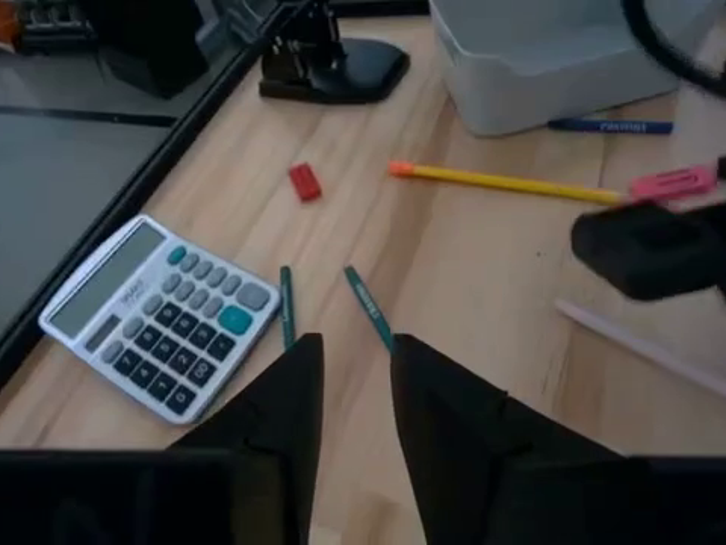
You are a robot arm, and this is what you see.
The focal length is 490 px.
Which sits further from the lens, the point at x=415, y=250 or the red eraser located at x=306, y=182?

red eraser located at x=306, y=182

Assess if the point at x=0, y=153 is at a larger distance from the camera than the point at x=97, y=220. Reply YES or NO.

YES

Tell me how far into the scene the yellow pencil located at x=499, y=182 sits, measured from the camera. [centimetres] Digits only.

39.2

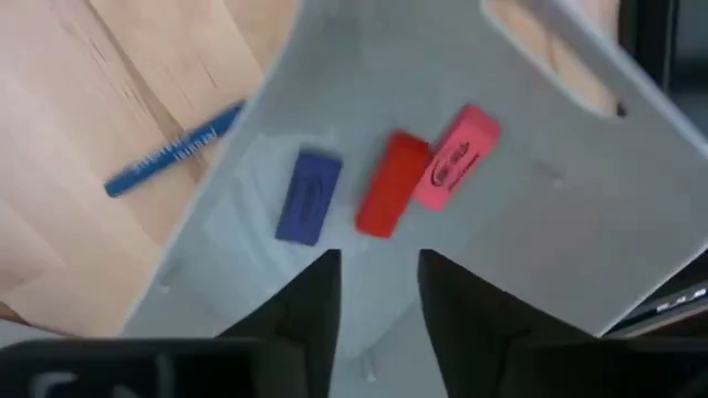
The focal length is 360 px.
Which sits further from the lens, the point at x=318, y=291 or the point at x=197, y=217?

point at x=197, y=217

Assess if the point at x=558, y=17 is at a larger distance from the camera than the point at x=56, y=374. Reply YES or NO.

YES

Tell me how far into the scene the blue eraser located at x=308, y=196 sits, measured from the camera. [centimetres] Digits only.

17.2

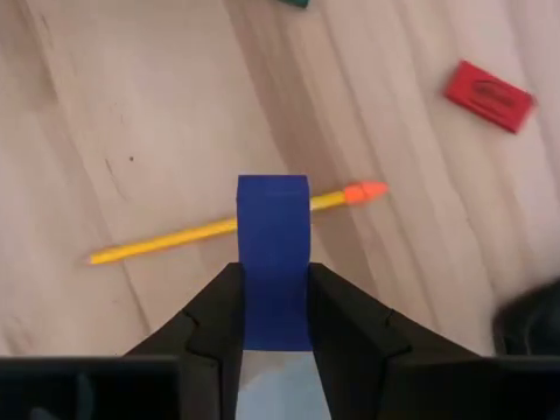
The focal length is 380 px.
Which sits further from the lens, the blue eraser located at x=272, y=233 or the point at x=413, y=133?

point at x=413, y=133

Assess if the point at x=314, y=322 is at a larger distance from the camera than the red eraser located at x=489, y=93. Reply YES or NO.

NO

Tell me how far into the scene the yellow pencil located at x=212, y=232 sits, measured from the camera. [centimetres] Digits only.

22.2

